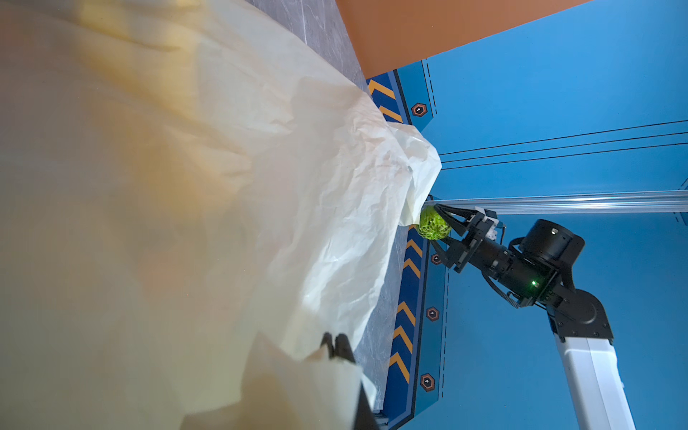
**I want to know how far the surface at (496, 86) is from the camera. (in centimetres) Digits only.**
61.0

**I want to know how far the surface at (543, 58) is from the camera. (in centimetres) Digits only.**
53.7

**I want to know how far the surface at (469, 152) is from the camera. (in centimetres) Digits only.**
79.3

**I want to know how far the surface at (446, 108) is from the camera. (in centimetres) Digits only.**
69.3

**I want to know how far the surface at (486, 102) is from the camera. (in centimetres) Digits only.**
64.9

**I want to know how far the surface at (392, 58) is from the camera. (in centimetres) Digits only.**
62.3

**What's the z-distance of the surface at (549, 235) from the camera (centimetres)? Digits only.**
39.3

